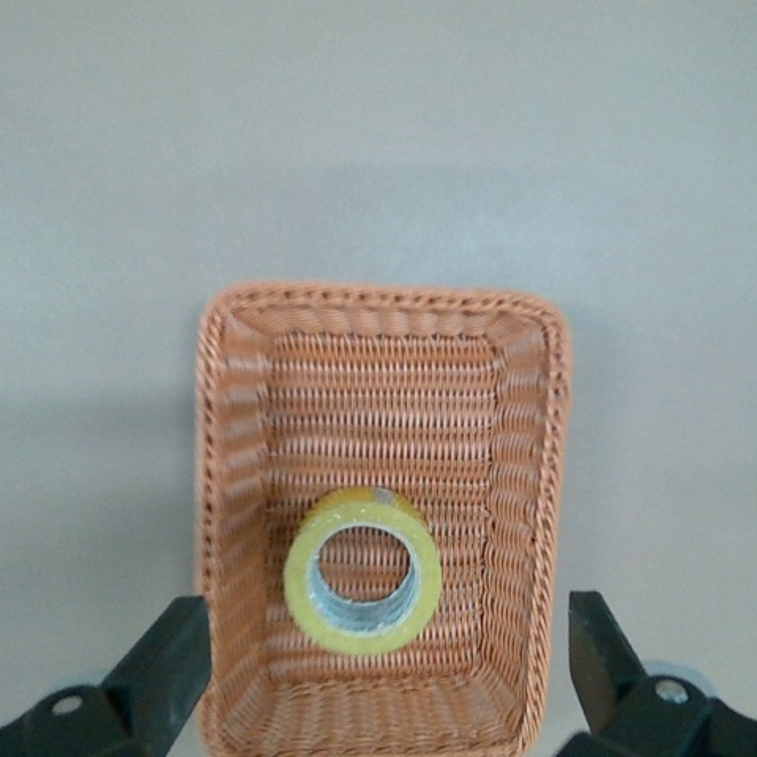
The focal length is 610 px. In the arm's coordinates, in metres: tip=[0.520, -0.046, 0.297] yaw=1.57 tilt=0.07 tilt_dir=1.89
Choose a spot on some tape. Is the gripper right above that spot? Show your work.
Tape: pixel (313, 587)
Spot straight below the gripper: (384, 422)
Gap right in the picture: about -0.053 m
Gap up in the picture: about -0.112 m
Picture right, in the arm's axes = (cos(yaw), sin(yaw)) = (cos(1.57), sin(1.57)) = (0.001, 1.000)
Picture up, in the arm's axes = (-sin(yaw), cos(yaw)) = (-1.000, 0.001)
Move = gap right * picture right + gap up * picture up = -0.053 * (0.001, 1.000) + (-0.112) * (-1.000, 0.001) = (0.112, -0.053) m
Target = tip + move = (0.520, -0.046) + (0.112, -0.053) = (0.632, -0.099) m
Length of the move = sqrt(0.112^2 + (-0.053)^2) = 0.124 m
Lined up (within 0.02 m)? 0.124 >= 0.02, so no
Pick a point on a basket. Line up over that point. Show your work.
Basket: pixel (388, 302)
Spot straight below the gripper: (384, 422)
Gap right in the picture: about 0.004 m
Gap up in the picture: about 0.089 m
Picture right, in the arm's axes = (cos(yaw), sin(yaw)) = (cos(1.57), sin(1.57)) = (0.001, 1.000)
Picture up, in the arm's axes = (-sin(yaw), cos(yaw)) = (-1.000, 0.001)
Move = gap right * picture right + gap up * picture up = 0.004 * (0.001, 1.000) + 0.089 * (-1.000, 0.001) = (-0.089, 0.004) m
Target = tip + move = (0.520, -0.046) + (-0.089, 0.004) = (0.431, -0.042) m
Length of the move = sqrt((-0.089)^2 + 0.004^2) = 0.089 m
Lined up to begin with (within 0.02 m)? 0.089 >= 0.02, so no
